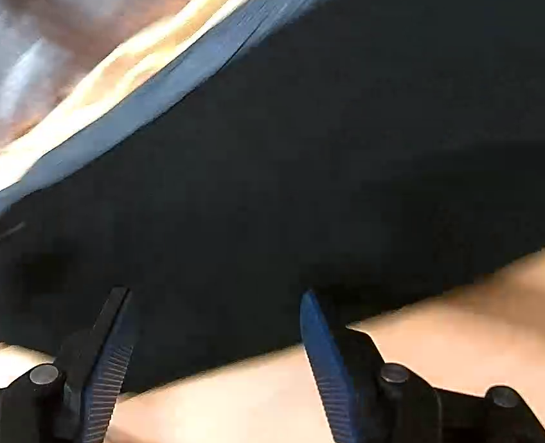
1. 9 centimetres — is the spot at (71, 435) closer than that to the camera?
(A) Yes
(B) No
A
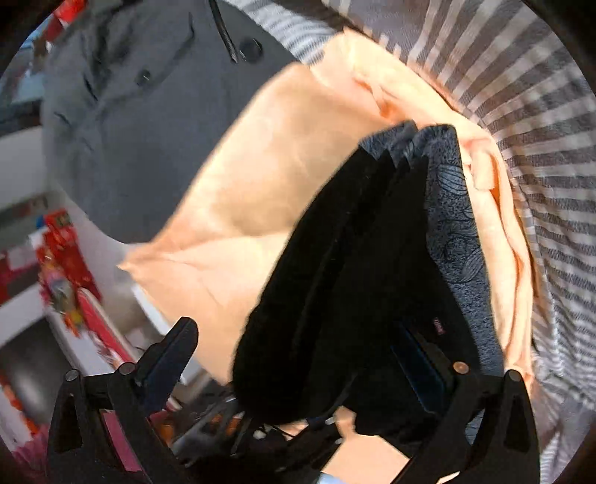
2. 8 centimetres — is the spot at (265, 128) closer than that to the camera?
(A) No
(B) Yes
A
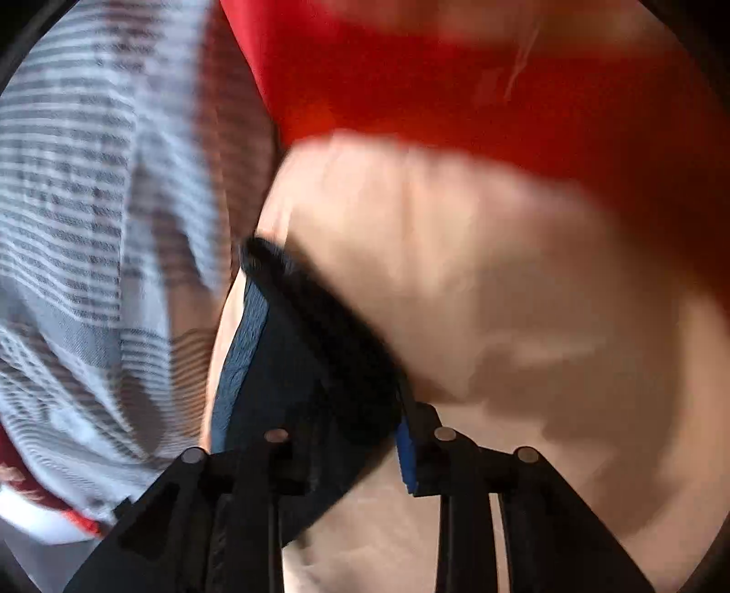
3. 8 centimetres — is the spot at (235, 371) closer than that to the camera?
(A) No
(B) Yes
A
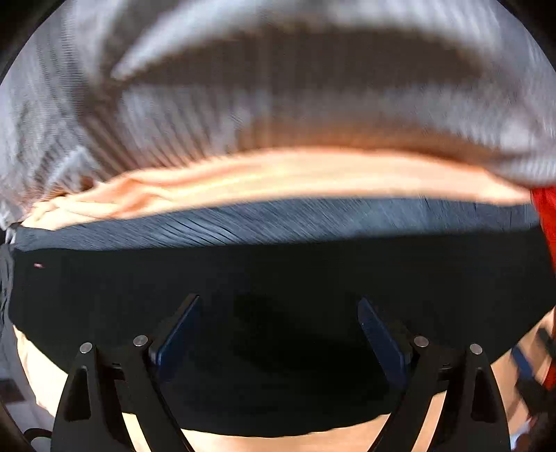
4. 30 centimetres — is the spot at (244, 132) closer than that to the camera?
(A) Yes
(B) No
A
